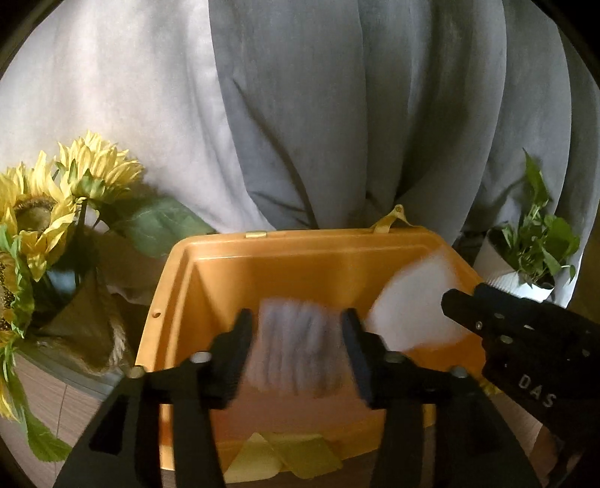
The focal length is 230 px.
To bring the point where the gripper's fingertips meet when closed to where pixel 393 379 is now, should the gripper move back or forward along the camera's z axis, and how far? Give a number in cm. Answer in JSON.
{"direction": "back", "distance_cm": 6.1}

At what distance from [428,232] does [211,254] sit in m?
0.241

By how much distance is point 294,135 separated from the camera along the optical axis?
201 millimetres

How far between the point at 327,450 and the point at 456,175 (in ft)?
0.899

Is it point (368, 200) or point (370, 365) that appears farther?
point (368, 200)

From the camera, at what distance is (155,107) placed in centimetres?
14.2

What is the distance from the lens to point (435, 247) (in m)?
0.235

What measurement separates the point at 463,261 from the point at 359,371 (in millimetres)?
201

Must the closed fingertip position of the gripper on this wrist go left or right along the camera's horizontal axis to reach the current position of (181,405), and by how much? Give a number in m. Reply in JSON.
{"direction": "left", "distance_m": 0.036}

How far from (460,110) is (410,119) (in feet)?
0.287

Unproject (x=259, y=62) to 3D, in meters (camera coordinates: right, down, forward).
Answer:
(-0.035, -0.182, 0.158)

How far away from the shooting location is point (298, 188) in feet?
0.882

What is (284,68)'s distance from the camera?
15.1 centimetres

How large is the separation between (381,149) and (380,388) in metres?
0.233

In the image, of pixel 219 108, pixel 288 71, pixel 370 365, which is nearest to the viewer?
pixel 370 365

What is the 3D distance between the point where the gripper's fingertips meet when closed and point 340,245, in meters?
0.115

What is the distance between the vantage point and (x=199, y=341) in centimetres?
18.6

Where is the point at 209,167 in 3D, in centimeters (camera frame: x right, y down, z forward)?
(-8.8, -8.9, 21.0)

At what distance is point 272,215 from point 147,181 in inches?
6.95

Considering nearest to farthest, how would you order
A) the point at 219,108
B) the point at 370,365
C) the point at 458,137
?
the point at 370,365 < the point at 458,137 < the point at 219,108

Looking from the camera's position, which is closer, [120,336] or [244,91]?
[120,336]

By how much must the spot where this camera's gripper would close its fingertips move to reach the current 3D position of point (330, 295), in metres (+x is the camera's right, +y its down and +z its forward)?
(0.038, 0.011, 0.128)

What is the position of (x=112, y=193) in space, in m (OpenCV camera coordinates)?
(-0.142, -0.048, 0.131)

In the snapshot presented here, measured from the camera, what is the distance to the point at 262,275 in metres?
0.225

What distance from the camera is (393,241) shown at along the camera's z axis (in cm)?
23.7

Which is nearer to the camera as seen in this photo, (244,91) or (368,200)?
(244,91)

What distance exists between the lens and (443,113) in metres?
0.191
